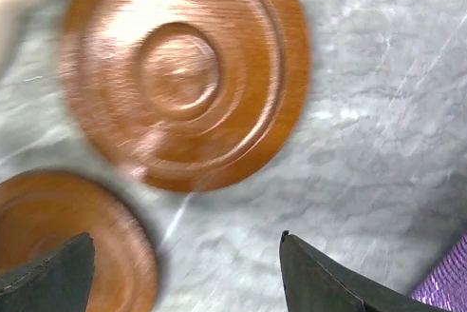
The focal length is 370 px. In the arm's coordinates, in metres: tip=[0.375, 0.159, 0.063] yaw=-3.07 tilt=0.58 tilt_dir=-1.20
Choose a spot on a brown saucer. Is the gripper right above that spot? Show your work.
Brown saucer: pixel (185, 64)
Going straight down, the gripper lands at: (206, 205)
Offset right in the image ≈ -0.008 m
Offset up in the image ≈ 0.068 m
Image right, in the arm's axes = (cos(yaw), sin(yaw)) = (cos(-3.07), sin(-3.07)) = (-0.997, -0.072)
Image up, in the arm's axes = (-sin(yaw), cos(yaw)) = (0.072, -0.997)
Move = offset right · image right + offset up · image up = -0.008 · (-0.997, -0.072) + 0.068 · (0.072, -0.997) = (0.013, -0.067) m
New position = tip + move = (0.375, 0.159) + (0.013, -0.067) = (0.388, 0.092) m
Distance to move = √(0.013² + (-0.067)²) = 0.068 m
Lined up (within 0.02 m)? 0.068 ≥ 0.02, so no
